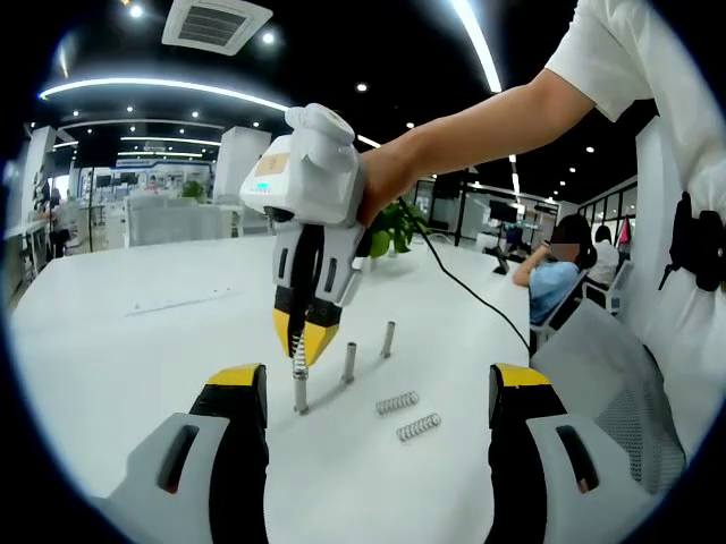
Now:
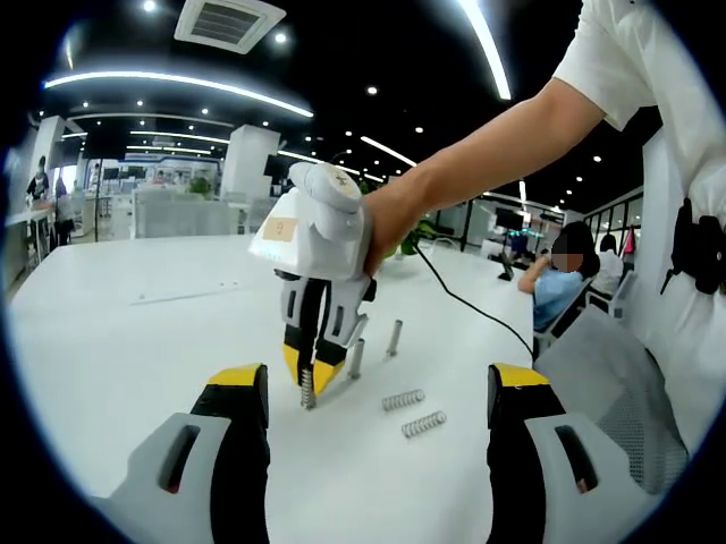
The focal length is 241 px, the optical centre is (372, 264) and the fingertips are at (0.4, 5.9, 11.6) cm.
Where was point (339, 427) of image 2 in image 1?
[334, 432]
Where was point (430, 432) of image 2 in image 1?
[426, 435]
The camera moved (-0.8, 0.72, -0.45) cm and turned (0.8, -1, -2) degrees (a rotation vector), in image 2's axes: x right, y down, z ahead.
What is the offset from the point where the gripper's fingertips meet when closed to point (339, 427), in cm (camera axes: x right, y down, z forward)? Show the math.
Same point in image 1: (334, 432)
Lens distortion: too large to triangulate
Depth ≈ 20.5 cm
Right of the camera ≈ -3.4 cm
Down from the camera ≈ 16.9 cm
Offset = (right, down, depth) - fingertips = (-3.4, 16.9, 20.5) - (0.4, 5.9, 11.6) = (-3.8, 11.0, 8.9) cm
Between the fingers? no
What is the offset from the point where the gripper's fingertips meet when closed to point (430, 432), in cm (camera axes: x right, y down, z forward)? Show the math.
Same point in image 1: (426, 435)
Lens distortion: too large to triangulate
Depth ≈ 21.2 cm
Right of the camera ≈ 6.4 cm
Down from the camera ≈ 18.6 cm
Offset = (right, down, depth) - fingertips = (6.4, 18.6, 21.2) - (0.4, 5.9, 11.6) = (6.0, 12.7, 9.6) cm
Between the fingers? no
